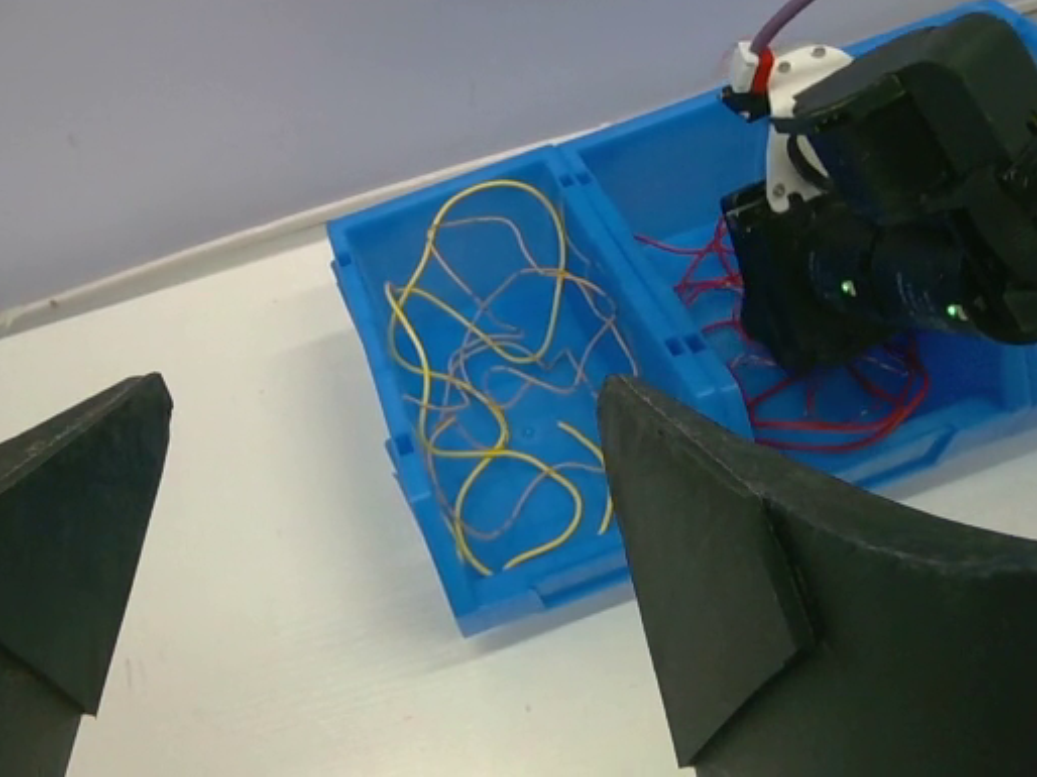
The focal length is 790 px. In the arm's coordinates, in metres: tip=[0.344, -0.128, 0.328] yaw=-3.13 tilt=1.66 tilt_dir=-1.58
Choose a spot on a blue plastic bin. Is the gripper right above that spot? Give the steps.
Blue plastic bin: at (473, 592)
Going straight down, the gripper lands: below the picture
Gap right in the picture ~ -0.014 m
Gap up in the picture ~ 0.071 m
Picture right, in the arm's axes = (cos(yaw), sin(yaw)) = (cos(-3.13), sin(-3.13)) = (-1.000, -0.012)
Picture up, in the arm's axes = (-sin(yaw), cos(yaw)) = (0.012, -1.000)
Move = gap right * picture right + gap up * picture up = -0.014 * (-1.000, -0.012) + 0.071 * (0.012, -1.000) = (0.015, -0.071) m
Goal = tip + move = (0.344, -0.128) + (0.015, -0.071) = (0.359, -0.199) m
Length of the move = sqrt(0.015**2 + (-0.071)**2) = 0.073 m
Lined up (within 0.02 m)? 0.073 >= 0.02, so no
